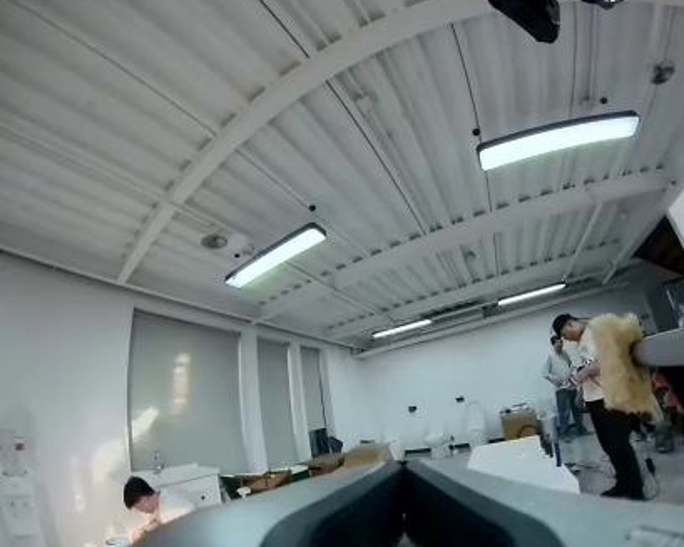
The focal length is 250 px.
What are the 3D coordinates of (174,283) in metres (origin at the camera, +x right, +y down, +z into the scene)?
(-1.994, 0.043, 2.875)

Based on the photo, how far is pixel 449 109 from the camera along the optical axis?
144.9cm

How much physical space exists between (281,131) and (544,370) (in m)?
4.598

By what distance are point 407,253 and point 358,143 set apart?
1.304m

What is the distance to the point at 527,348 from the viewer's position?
3.763 meters

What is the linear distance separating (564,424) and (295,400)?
4502mm

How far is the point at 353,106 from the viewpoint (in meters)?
1.453

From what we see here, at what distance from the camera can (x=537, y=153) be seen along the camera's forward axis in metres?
1.282

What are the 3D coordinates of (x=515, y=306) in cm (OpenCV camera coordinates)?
(324.5, 50.9, 401.0)

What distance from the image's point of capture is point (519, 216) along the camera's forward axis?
6.840 ft

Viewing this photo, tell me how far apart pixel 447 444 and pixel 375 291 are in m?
3.251

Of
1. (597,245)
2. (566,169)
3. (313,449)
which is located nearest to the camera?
(566,169)

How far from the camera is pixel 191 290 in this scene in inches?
118.79

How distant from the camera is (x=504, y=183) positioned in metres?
1.940

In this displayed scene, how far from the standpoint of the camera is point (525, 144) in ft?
4.105

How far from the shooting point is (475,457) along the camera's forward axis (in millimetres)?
1720

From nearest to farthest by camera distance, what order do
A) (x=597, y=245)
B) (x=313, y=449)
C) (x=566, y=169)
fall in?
(x=566, y=169) < (x=597, y=245) < (x=313, y=449)

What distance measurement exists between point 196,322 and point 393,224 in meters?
2.693

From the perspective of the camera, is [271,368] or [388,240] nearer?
[388,240]

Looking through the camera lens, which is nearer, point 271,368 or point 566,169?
point 566,169

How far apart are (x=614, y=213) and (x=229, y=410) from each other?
5550 mm

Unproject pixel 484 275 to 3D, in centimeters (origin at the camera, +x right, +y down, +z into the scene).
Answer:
(211.3, -4.7, 343.5)
